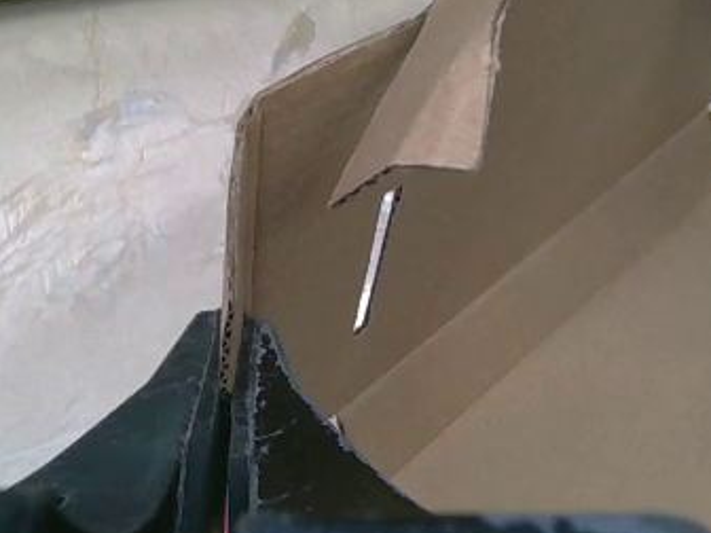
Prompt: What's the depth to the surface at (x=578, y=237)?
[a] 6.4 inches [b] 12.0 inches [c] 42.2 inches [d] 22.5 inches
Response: b

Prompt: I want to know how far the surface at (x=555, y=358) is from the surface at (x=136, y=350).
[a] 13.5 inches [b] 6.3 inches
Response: b

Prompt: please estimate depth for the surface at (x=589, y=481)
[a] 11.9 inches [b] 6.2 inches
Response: a

